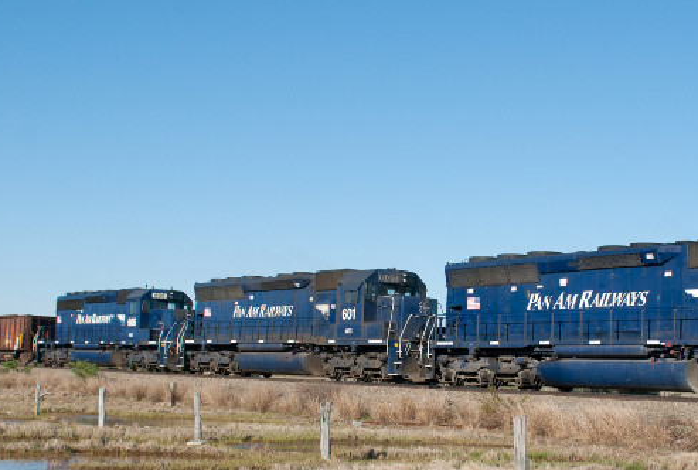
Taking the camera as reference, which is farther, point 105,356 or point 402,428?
point 105,356

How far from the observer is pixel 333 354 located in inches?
1791

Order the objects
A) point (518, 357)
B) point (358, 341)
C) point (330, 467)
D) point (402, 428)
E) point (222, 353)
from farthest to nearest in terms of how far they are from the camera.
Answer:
point (222, 353), point (358, 341), point (518, 357), point (402, 428), point (330, 467)

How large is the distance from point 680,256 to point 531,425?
26.5ft

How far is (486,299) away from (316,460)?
18.2 meters

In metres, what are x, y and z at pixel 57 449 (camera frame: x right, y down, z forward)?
(-6.88, 5.10, 24.01)

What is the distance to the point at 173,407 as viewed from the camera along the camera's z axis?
4010cm

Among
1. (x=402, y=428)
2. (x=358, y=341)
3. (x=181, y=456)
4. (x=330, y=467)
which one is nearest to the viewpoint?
(x=330, y=467)

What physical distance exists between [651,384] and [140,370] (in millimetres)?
34283

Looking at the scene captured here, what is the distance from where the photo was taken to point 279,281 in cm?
5020

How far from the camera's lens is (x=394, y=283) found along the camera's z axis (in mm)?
43572

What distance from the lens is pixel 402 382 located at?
41216 mm

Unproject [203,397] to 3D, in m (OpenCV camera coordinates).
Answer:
(-5.86, 6.57, 40.71)

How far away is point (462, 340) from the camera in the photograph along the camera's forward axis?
38.8m

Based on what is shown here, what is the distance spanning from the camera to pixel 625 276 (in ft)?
108

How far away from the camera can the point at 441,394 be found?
1265 inches

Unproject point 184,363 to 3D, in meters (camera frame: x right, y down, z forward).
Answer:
(-9.02, 7.11, 55.87)

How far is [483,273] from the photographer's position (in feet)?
126

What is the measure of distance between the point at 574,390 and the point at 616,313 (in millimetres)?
4897

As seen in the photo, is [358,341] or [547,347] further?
[358,341]

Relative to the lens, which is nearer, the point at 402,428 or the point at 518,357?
the point at 402,428

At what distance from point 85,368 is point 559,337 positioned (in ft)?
86.7

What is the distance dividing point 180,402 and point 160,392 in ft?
5.78
